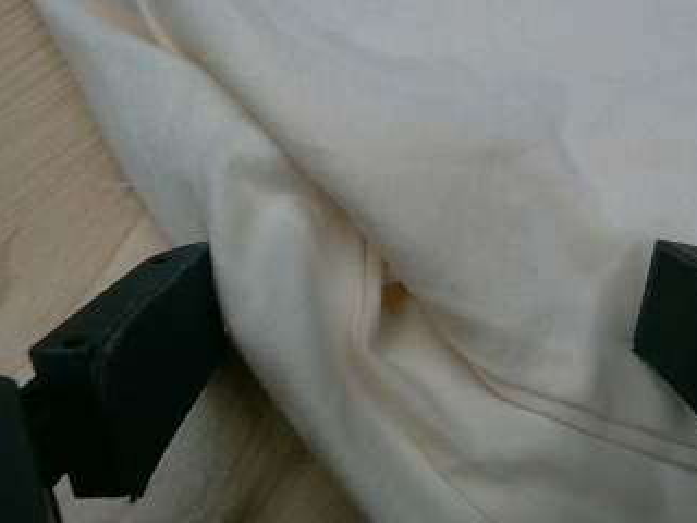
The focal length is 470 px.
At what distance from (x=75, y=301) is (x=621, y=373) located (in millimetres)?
116

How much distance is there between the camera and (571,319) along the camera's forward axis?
0.090 m

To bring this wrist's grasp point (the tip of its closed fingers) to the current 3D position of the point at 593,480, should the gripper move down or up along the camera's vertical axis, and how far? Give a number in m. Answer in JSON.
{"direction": "down", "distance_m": 0.031}

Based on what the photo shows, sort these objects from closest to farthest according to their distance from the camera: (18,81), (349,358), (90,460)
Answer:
(90,460) < (349,358) < (18,81)

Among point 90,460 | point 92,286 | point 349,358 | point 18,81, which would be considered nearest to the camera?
point 90,460

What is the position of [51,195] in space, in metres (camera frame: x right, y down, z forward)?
(-0.073, -0.016, 0.123)

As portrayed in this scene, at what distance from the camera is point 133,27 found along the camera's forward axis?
0.131 m

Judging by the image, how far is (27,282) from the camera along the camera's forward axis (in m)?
0.113

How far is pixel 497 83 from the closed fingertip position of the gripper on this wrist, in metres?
0.054

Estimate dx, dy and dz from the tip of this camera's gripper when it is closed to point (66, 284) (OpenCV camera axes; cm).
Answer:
(-8.3, -0.2, 0.0)

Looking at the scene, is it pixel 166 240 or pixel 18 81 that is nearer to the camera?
pixel 166 240

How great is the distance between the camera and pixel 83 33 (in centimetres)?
12.4

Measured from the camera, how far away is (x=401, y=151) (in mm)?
101

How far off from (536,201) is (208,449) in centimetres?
8.4

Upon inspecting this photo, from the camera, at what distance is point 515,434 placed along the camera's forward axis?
8.1 centimetres

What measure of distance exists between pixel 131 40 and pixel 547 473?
0.133 metres

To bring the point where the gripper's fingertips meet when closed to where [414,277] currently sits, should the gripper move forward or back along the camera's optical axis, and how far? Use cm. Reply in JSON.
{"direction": "back", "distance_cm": 1.8}

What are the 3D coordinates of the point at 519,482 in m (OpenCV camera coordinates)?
(0.030, 0.039, 0.080)

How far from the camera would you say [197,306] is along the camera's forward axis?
0.086 metres

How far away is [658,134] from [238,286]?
4.01 inches

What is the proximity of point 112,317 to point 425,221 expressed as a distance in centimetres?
5.8

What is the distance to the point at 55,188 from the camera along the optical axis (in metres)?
0.123

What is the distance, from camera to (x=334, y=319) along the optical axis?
0.092 meters

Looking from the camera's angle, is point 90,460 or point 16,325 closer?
point 90,460

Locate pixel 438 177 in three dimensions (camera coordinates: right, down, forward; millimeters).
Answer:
(19, -18, 99)

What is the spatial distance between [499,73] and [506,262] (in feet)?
0.175
